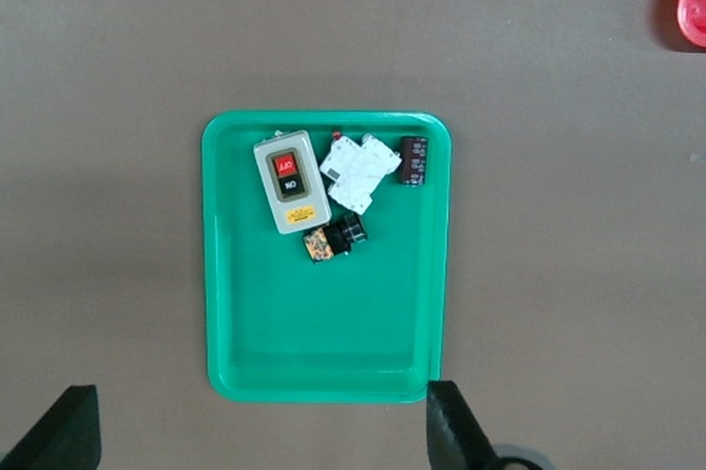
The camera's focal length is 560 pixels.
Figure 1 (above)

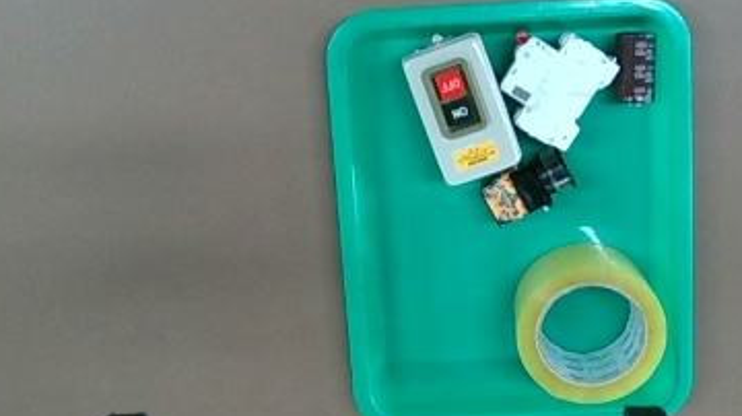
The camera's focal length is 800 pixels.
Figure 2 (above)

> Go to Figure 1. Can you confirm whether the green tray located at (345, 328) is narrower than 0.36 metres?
Yes.
